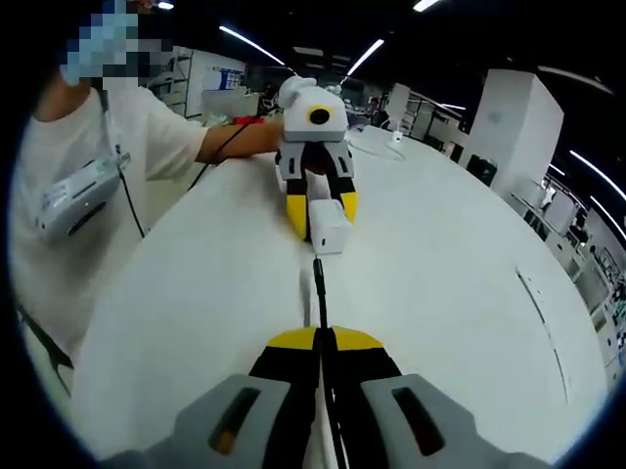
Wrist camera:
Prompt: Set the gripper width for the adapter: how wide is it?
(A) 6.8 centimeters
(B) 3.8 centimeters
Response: B

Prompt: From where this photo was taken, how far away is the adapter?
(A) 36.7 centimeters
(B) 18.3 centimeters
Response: B

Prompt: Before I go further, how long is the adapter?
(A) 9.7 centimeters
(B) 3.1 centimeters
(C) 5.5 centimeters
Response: C

